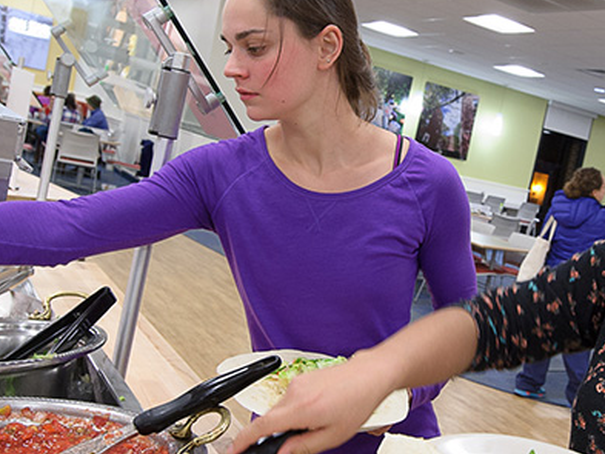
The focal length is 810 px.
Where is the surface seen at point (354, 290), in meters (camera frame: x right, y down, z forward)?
(0.09, 0.11, 1.43)

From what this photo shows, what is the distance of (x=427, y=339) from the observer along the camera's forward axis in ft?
3.61

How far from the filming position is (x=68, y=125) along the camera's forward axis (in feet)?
13.4

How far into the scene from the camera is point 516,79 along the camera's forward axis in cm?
1441

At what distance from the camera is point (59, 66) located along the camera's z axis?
267 cm

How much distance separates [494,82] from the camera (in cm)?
1554

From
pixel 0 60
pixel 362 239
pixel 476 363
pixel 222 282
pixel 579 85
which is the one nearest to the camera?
pixel 476 363

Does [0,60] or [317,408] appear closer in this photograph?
[317,408]

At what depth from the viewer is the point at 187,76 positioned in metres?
1.55

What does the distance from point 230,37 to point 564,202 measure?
16.6ft

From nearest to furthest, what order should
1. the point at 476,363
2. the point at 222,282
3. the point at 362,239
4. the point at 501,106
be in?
1. the point at 476,363
2. the point at 362,239
3. the point at 222,282
4. the point at 501,106

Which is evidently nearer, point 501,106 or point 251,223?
point 251,223

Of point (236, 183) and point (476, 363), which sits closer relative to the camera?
point (476, 363)

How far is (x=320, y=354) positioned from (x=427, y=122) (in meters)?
14.4

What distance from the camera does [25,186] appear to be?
12.7ft

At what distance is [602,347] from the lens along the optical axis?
42.6 inches

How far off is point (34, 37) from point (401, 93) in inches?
373

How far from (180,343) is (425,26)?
7.13 metres

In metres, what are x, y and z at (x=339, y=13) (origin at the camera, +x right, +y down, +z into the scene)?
(0.07, -0.38, 1.49)

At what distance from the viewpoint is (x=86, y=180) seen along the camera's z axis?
1368 cm

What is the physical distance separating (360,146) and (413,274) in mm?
254

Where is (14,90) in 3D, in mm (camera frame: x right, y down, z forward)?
(-1415, -668, 4162)

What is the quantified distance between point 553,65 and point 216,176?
11264 millimetres
